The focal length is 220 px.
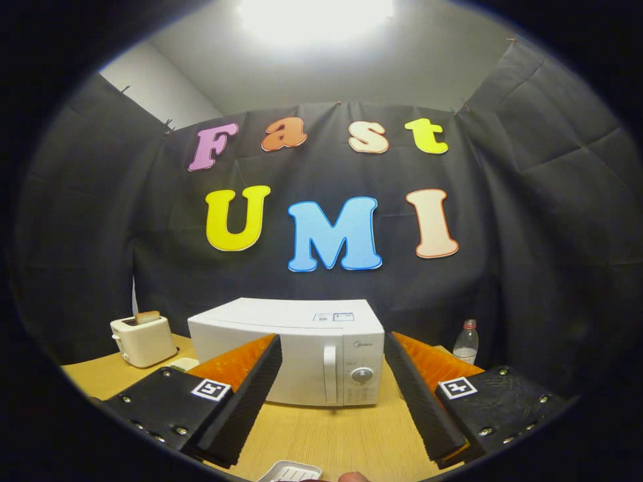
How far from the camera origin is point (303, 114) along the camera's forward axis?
3.148 ft

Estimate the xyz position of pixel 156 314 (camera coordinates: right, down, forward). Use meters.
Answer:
(-0.539, 0.260, 0.517)

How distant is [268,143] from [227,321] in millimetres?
913

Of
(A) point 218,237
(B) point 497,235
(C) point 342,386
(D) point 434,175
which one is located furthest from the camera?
(A) point 218,237

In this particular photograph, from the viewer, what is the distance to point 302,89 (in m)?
1.260

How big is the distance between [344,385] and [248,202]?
83.5cm

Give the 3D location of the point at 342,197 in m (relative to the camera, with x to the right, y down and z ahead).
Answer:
(0.079, -0.191, 0.827)

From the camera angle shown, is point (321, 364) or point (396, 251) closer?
point (321, 364)

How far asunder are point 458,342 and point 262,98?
2007 mm

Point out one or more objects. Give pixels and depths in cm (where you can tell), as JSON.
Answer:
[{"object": "clear plastic bottle", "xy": [465, 342]}, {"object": "wooden table", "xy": [331, 434]}, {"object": "white dish", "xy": [291, 473]}, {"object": "round knob", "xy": [362, 375], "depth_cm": 31.5}, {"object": "white microwave", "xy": [297, 351], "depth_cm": 33.5}, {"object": "white toaster", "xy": [141, 341]}]

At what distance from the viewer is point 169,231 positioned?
85.2cm

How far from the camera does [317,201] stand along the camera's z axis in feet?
2.775

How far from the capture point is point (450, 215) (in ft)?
2.293

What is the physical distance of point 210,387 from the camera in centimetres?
6.4

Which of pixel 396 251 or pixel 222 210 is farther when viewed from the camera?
pixel 222 210

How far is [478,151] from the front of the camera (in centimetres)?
67.7

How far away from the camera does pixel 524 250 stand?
1.554 feet

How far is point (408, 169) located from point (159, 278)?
1.223m
